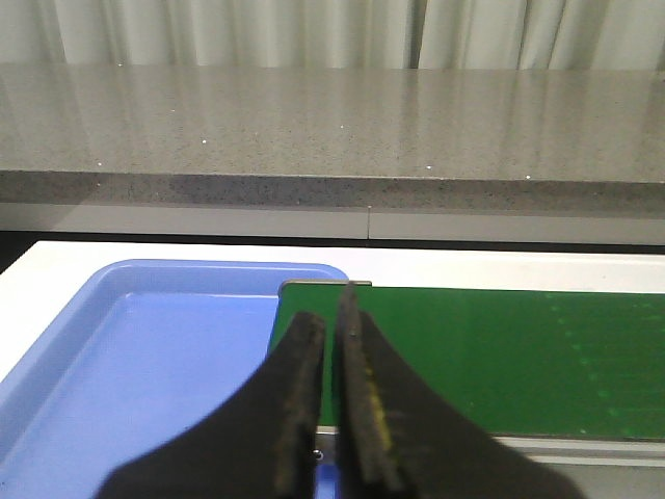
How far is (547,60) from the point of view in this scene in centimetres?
108.9

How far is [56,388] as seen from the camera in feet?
1.37

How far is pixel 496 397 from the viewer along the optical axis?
0.33m

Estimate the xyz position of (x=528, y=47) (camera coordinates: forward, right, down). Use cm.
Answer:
(107.8, 40.9, -37.6)

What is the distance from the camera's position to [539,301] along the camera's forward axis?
16.30 inches

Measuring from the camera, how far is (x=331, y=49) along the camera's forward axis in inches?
43.08

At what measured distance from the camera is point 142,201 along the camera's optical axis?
61.5 centimetres

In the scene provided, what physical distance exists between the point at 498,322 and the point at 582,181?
0.27m

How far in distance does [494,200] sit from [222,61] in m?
0.76

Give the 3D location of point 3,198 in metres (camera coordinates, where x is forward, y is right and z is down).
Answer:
(0.620, -0.398, -0.034)

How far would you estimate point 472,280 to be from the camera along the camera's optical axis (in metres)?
0.56

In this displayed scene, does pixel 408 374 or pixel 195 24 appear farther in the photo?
pixel 195 24

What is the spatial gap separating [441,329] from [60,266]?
44.2 cm

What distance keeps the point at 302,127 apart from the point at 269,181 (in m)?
0.18

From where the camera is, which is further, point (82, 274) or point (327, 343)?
point (82, 274)

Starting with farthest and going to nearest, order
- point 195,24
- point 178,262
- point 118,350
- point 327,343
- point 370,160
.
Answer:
point 195,24
point 370,160
point 178,262
point 118,350
point 327,343

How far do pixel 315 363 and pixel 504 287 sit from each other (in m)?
0.50

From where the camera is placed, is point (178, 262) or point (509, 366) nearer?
point (509, 366)

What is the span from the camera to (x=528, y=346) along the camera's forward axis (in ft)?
1.21

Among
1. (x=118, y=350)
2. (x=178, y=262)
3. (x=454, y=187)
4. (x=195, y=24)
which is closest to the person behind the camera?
(x=118, y=350)

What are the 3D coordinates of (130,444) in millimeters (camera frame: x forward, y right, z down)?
(373, -147, 158)

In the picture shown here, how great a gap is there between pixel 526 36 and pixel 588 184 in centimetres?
61.8

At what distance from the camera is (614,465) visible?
0.31 m
